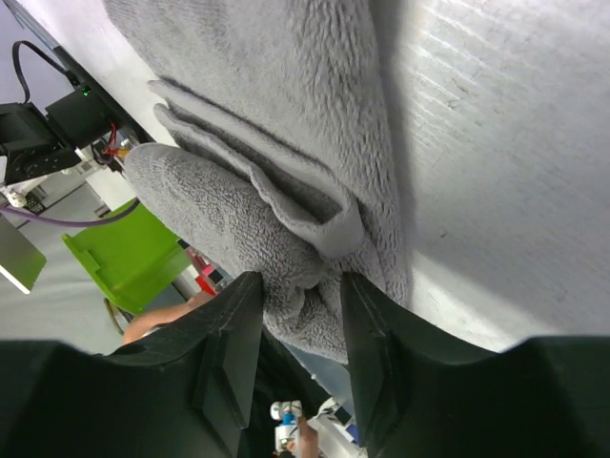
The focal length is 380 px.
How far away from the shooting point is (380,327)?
0.285 ft

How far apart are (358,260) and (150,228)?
118.0 centimetres

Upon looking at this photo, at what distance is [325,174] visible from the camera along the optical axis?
136 mm

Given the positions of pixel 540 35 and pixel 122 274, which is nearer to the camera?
pixel 540 35

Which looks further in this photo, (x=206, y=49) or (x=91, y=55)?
(x=91, y=55)

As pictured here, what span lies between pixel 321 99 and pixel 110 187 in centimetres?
319.8

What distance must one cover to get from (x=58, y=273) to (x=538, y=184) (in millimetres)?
3309

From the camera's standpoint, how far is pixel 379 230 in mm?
140

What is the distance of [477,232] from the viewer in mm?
113

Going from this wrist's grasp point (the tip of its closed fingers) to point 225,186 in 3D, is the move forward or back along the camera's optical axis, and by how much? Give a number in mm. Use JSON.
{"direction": "forward", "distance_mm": 22}

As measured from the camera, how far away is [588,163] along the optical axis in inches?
2.91

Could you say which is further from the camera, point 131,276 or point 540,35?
point 131,276

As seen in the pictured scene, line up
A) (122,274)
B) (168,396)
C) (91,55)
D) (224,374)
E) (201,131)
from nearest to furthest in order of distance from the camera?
1. (168,396)
2. (224,374)
3. (201,131)
4. (91,55)
5. (122,274)

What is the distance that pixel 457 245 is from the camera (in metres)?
0.12

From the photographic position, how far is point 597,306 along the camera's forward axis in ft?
0.32

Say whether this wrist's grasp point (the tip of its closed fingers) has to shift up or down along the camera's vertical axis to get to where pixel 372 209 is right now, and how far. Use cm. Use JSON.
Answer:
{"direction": "up", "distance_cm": 2.5}

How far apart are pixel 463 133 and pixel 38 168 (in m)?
0.51

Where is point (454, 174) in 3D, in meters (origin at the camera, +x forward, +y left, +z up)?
(0.104, -0.042, 0.015)

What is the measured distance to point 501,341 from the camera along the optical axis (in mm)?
142

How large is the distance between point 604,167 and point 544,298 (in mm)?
51

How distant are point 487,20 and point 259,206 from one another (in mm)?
108

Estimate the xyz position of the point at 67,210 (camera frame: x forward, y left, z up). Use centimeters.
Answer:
(298.7, 189.5, 13.9)

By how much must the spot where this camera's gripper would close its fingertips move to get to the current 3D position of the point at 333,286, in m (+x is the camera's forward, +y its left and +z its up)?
(0.019, -0.016, -0.008)

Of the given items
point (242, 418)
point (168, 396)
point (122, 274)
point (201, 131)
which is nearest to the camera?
point (168, 396)

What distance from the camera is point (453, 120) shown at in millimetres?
92

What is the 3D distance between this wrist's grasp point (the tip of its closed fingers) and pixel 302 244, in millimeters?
13

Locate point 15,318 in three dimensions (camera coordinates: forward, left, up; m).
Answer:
(2.673, 2.071, -0.652)
